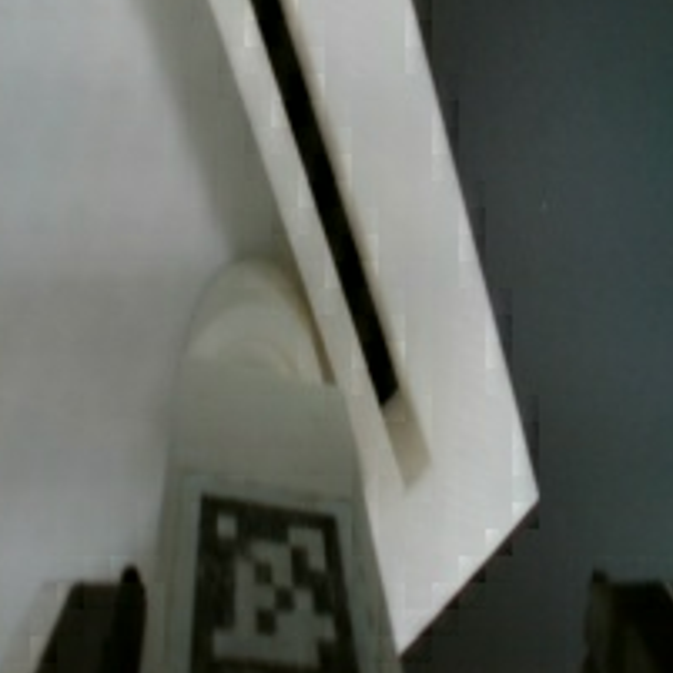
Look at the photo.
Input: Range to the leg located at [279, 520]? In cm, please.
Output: 8.3 centimetres
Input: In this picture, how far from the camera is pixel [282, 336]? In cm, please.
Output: 11.1 centimetres
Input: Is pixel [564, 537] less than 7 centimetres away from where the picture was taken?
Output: no
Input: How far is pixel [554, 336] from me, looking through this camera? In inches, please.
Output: 5.9 inches
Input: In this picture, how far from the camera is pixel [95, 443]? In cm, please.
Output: 13.0 centimetres
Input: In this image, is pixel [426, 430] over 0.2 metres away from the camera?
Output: no
